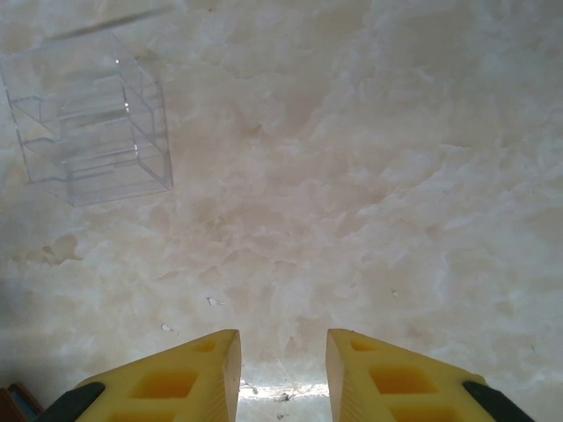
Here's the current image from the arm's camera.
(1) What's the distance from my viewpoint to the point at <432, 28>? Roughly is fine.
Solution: ~0.28m
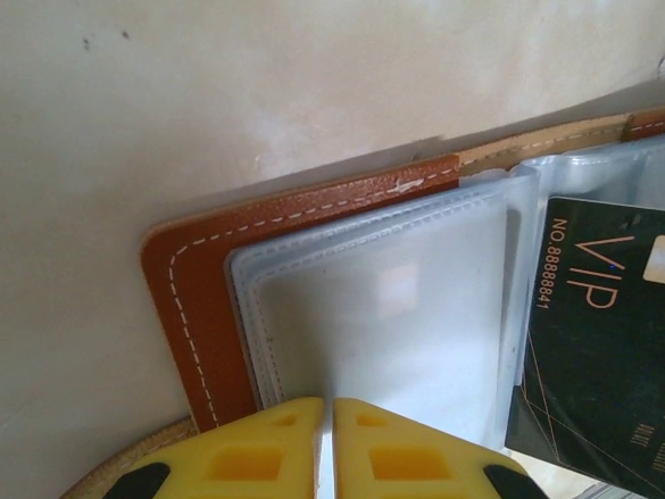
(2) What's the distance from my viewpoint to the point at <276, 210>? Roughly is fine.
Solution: ~0.07m
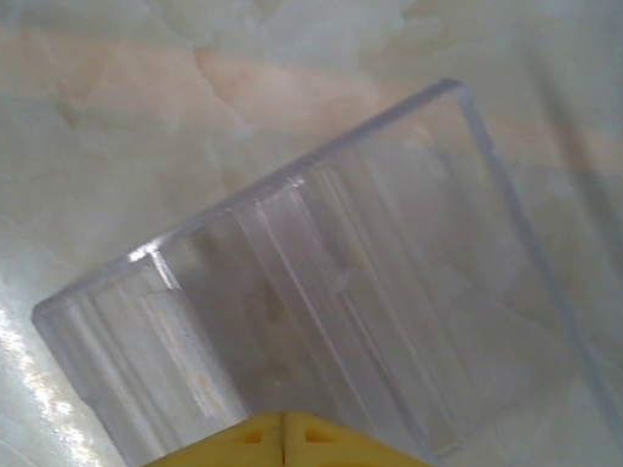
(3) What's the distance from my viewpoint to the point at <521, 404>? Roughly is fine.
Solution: ~0.16m
